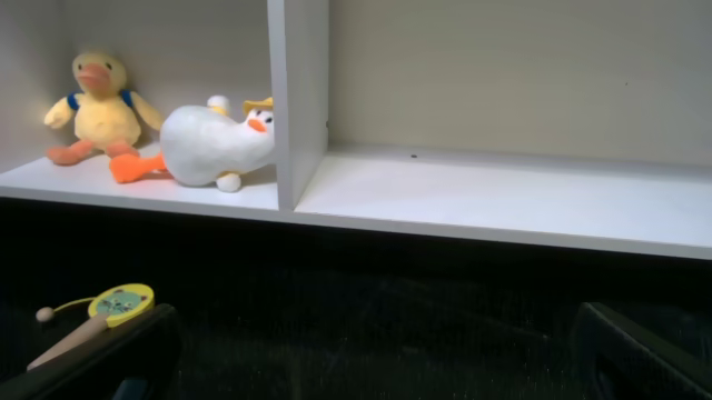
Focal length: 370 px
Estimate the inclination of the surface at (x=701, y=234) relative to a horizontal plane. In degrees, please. 0°.
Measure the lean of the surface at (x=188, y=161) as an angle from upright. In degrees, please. 5°.
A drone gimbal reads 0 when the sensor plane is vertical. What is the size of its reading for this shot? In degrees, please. 28°.
